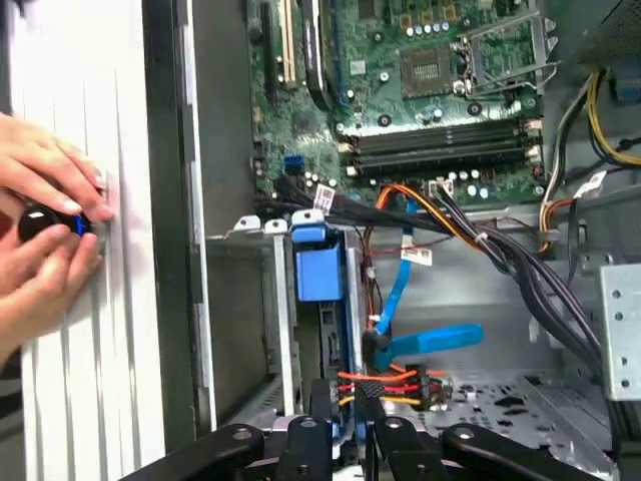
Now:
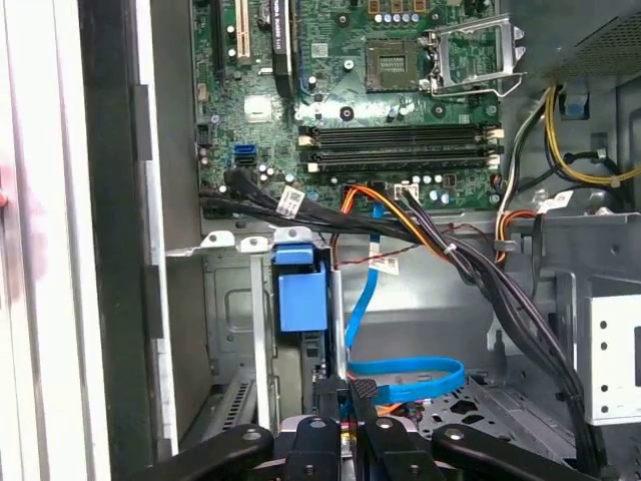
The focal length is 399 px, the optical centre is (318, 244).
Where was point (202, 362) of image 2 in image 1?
[257, 350]
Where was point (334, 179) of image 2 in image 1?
[372, 181]
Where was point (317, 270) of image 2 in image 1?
[332, 247]
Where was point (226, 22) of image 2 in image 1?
[276, 54]
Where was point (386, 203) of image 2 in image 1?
[417, 198]
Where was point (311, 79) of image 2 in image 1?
[350, 93]
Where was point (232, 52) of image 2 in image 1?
[281, 78]
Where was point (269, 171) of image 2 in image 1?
[314, 177]
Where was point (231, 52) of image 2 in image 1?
[280, 78]
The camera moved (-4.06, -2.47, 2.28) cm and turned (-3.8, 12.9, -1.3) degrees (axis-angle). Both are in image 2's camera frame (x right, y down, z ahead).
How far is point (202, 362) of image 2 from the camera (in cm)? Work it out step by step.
Match in image 1: (257, 350)
Lens distortion: small
Without the rotation = (257, 350) rotated by (3.8, -12.9, 1.3) degrees = (160, 325)
Shift in x = 160 - 202 = -42 px
Pixels from centre = 160 - 318 = -158 px
Depth = (focal length × move right - pixels from centre × move ahead) / shift = (399 × (-4.06) - (-158) × 2.28) / (-42) = (-1619.94 - (-360.24)) / (-42) = -1259.7 / (-42) = 30.0 cm
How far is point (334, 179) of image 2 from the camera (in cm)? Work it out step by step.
Match in image 1: (372, 181)
Lens distortion: small
Without the rotation = (372, 181) rotated by (3.8, -12.9, 1.3) degrees = (284, 154)
Shift in x = 284 - 334 = -50 px
Pixels from centre = 284 - 318 = -34 px
Depth = (focal length × move right - pixels from centre × move ahead) / shift = (399 × (-4.06) - (-34) × 2.28) / (-50) = (-1619.94 - (-77.52)) / (-50) = -1542.42 / (-50) = 30.8 cm
